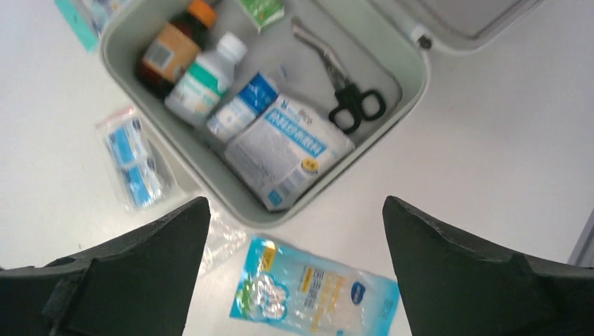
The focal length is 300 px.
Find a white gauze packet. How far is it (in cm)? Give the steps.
Location: (287, 157)
Edges: (248, 185), (322, 116)
Size in pixels = sqrt((322 - 248)^2 + (185 - 116)^2) = 101 px
Real size ≈ 10.8 cm
Distance from the camera = focal length * real size / size in pixels = 300 * 10.8 / 101 = 32.1 cm
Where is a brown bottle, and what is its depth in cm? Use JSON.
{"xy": [171, 49], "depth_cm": 30.8}
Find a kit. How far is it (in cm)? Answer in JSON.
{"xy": [413, 70], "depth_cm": 27.9}
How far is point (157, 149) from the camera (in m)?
0.356
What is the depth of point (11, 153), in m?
0.374
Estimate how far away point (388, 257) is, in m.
0.335
